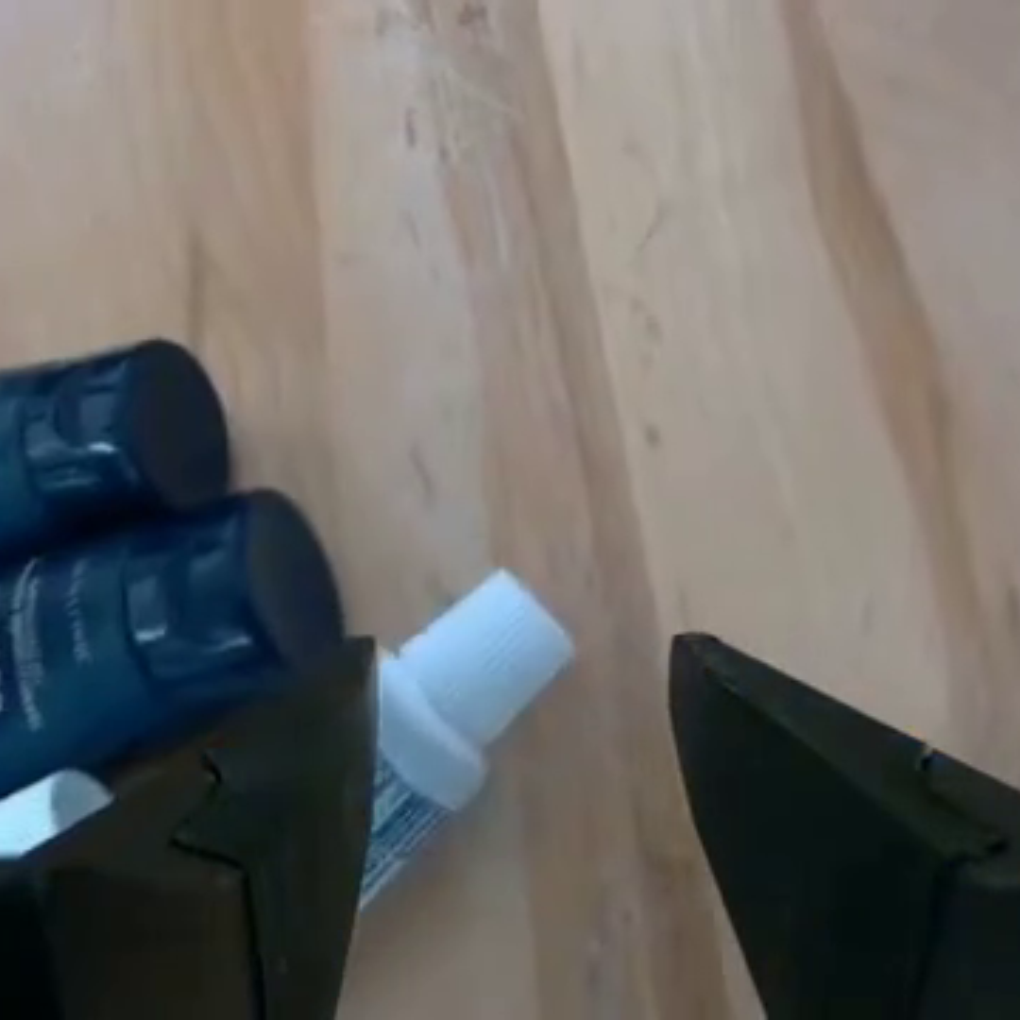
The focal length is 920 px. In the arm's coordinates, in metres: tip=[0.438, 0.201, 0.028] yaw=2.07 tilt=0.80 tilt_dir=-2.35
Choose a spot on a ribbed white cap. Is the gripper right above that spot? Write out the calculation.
Ribbed white cap: pixel (494, 650)
Going straight down, the gripper lands at: (536, 689)
Offset right in the image ≈ -0.005 m
Offset up in the image ≈ 0.005 m
Image right, in the arm's axes = (cos(yaw), sin(yaw)) = (cos(2.07), sin(2.07)) = (-0.479, 0.878)
Image up, in the arm's axes = (-sin(yaw), cos(yaw)) = (-0.878, -0.479)
Move = offset right × image right + offset up × image up = -0.005 × (-0.479, 0.878) + 0.005 × (-0.878, -0.479) = (-0.002, -0.007) m
Goal = tip + move = (0.438, 0.201) + (-0.002, -0.007) = (0.436, 0.194) m
Length of the move = √((-0.002)² + (-0.007)²) = 0.007 m
Lined up (within 0.02 m)? 0.007 < 0.02, so yes
